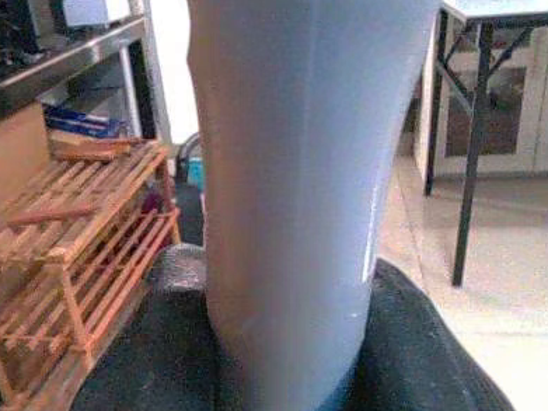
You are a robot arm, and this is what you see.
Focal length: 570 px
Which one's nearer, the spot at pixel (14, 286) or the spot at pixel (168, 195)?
spot at pixel (14, 286)
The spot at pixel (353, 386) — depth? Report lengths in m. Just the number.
0.075
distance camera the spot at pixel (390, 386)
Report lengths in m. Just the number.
0.067
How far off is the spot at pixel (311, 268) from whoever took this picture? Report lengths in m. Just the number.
0.061
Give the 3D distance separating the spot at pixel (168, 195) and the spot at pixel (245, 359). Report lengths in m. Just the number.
1.336
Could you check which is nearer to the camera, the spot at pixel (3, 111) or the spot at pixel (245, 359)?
spot at pixel (245, 359)
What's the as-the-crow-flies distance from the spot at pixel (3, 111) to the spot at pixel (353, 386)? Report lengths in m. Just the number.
1.125
